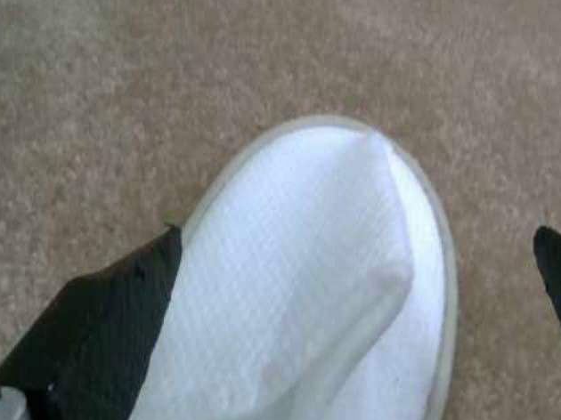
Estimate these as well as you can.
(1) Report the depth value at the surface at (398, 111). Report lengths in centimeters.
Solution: 28.4 centimeters
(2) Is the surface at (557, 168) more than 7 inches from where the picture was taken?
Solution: Yes
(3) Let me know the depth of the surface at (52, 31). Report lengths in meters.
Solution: 0.276 meters
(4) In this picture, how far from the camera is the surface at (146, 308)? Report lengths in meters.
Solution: 0.105 meters
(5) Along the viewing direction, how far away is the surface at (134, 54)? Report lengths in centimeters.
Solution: 27.5 centimeters
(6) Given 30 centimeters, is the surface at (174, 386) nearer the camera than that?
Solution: Yes
